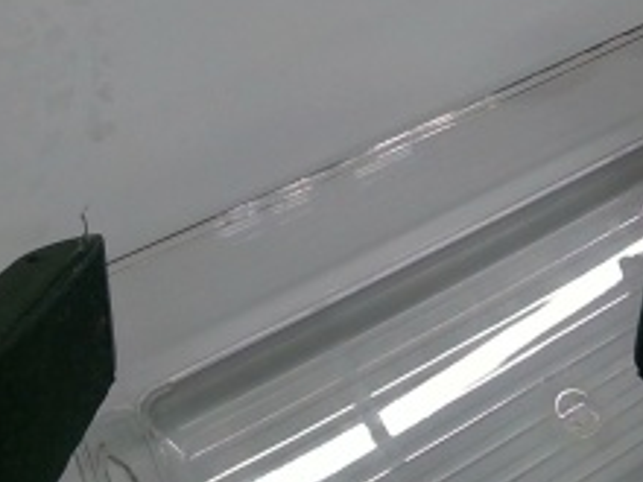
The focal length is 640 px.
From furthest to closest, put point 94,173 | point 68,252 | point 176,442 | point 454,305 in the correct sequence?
point 94,173, point 454,305, point 176,442, point 68,252

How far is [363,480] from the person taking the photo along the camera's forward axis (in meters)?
0.200

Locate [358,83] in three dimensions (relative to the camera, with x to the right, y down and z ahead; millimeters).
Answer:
(16, -72, 286)

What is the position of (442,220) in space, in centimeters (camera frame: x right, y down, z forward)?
(4.7, -0.8, 24.7)

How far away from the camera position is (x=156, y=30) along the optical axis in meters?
0.308

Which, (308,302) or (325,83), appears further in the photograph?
(325,83)

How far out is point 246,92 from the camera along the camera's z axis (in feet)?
0.938

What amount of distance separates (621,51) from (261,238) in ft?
0.617

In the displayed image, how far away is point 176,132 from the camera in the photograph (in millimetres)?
275

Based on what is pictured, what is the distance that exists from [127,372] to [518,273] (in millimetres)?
145

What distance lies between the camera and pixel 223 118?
278 millimetres

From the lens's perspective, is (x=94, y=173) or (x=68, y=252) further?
(x=94, y=173)

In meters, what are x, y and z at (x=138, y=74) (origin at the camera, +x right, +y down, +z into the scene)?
(-0.086, -0.078, 0.294)

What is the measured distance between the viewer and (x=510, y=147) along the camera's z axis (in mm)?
264

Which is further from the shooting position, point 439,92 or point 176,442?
point 439,92

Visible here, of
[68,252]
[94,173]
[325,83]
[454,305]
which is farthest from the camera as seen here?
[325,83]

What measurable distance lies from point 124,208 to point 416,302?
4.81 inches

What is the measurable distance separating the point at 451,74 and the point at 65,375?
0.244 metres

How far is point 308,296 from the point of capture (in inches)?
9.16

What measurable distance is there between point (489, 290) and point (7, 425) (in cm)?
18.8

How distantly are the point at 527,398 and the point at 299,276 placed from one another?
3.52 inches

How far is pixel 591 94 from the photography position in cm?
27.8

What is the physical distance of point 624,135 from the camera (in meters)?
0.265
